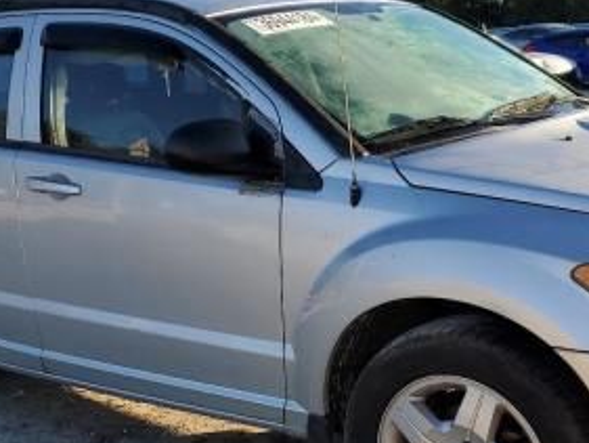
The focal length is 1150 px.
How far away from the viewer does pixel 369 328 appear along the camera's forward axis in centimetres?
344

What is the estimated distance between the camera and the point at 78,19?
432 cm

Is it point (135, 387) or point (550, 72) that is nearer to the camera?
point (135, 387)

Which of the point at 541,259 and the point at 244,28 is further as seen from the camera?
the point at 244,28

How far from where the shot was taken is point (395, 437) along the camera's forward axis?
3.32 metres

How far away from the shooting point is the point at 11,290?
14.5 ft

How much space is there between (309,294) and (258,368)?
346 millimetres

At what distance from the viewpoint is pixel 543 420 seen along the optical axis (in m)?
2.98

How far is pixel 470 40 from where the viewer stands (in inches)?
185

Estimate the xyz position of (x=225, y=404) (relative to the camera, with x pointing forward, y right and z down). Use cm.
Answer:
(381, -23, 61)

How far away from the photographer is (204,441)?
14.9 feet

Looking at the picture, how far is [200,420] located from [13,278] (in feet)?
3.26

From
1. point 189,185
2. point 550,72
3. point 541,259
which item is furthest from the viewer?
point 550,72

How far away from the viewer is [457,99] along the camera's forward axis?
13.3ft

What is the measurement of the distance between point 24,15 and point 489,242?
2305mm

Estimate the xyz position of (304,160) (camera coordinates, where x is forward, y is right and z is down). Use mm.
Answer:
(3534, 33, -185)

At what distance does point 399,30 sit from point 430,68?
29 centimetres

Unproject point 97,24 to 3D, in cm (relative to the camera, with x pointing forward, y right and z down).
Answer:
(424, -71, -71)

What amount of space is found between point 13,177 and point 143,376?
3.04 feet

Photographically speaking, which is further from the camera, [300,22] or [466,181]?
[300,22]

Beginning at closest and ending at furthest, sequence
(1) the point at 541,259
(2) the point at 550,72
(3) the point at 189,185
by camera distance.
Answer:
(1) the point at 541,259
(3) the point at 189,185
(2) the point at 550,72

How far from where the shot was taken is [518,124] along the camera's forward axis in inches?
155

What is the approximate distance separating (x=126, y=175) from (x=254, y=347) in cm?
77
